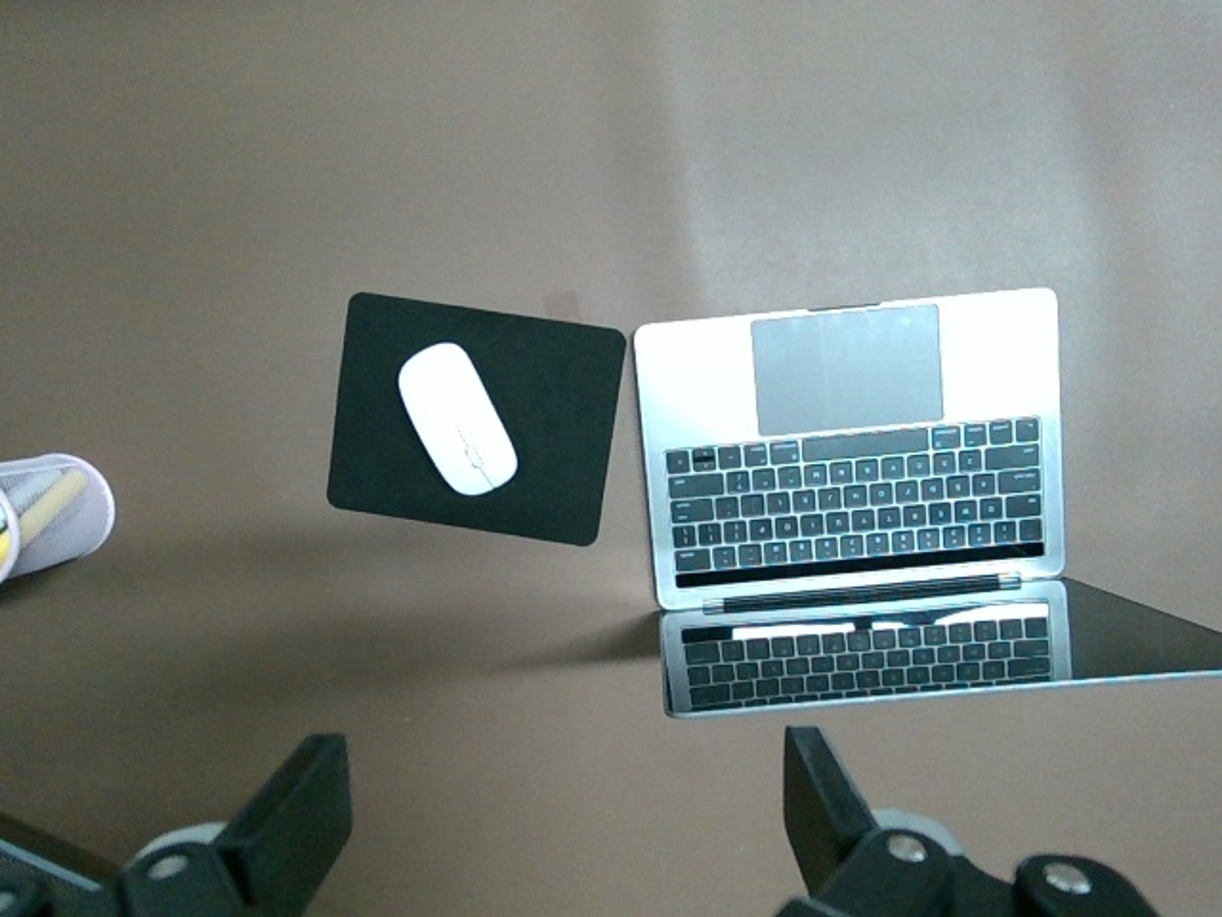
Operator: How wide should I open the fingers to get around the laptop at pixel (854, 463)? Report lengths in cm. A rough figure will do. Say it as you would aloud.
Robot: Thirty centimetres
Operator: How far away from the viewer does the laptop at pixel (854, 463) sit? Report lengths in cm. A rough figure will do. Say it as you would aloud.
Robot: Fifty-four centimetres
